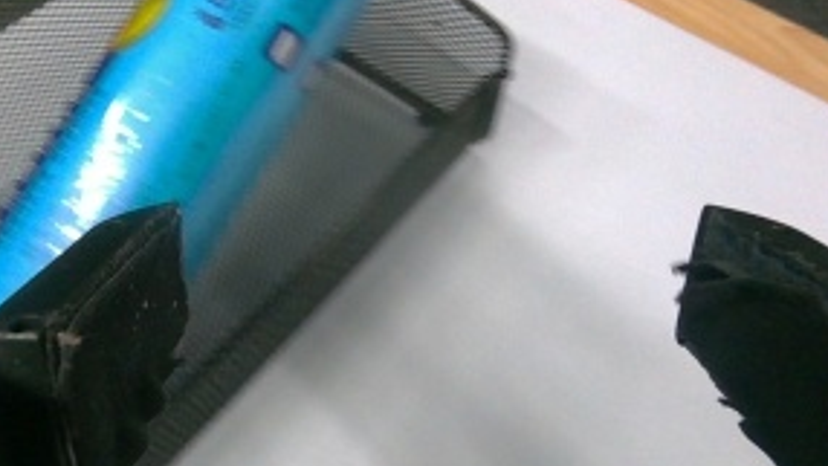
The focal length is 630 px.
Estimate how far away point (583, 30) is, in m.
0.334
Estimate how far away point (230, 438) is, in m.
0.234
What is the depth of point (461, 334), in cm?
25.2
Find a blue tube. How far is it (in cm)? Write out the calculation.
Location: (178, 125)
Edges: (105, 64), (258, 169)
Size in pixels = √((258 - 105)² + (169 - 64)²) = 186 px
True size ≈ 5.1 cm
Distance = focal length · true size / size in pixels = 630 · 5.1 / 186 = 17.3 cm
